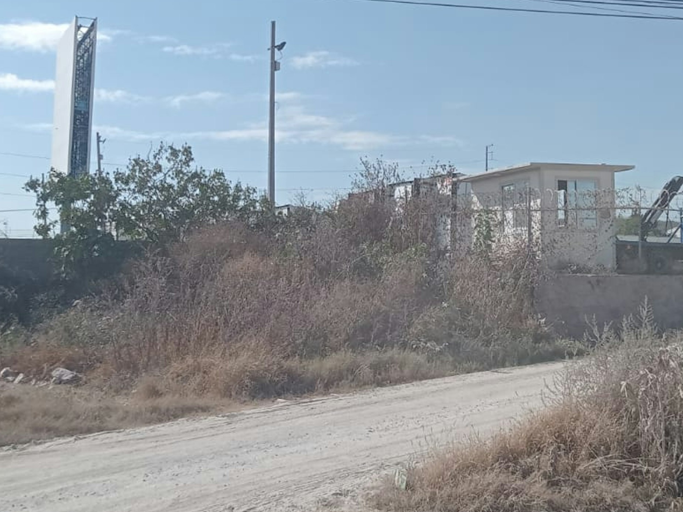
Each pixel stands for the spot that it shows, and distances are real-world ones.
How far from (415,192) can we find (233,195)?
4454 mm

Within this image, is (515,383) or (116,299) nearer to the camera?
(515,383)

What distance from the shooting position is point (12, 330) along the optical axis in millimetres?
19001

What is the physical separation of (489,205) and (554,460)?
13.3 meters

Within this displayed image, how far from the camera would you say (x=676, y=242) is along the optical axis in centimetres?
2577

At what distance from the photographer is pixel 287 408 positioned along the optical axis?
45.6ft

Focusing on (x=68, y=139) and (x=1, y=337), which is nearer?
(x=1, y=337)

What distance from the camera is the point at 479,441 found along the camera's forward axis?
354 inches

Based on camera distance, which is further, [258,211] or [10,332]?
[258,211]

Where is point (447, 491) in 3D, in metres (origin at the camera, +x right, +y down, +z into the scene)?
(0.89, 1.97, 8.06)

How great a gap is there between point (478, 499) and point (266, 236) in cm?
1493

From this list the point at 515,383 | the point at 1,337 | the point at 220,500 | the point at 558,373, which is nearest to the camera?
the point at 220,500

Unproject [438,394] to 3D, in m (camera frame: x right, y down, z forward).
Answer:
(1.48, 2.09, 14.45)

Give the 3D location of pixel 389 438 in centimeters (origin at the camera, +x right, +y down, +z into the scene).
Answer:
(58, 214, 1128)

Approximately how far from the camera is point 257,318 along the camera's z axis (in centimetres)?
1682

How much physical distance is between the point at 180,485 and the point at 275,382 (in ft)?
19.2

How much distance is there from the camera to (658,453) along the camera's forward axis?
8210 mm

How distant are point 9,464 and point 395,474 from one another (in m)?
4.52

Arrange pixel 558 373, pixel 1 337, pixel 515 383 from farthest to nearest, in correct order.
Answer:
pixel 1 337 > pixel 515 383 > pixel 558 373

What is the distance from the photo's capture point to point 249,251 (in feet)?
68.3

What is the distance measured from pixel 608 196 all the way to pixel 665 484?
16068 millimetres

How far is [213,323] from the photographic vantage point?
54.1 feet

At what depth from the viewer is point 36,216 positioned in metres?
22.8
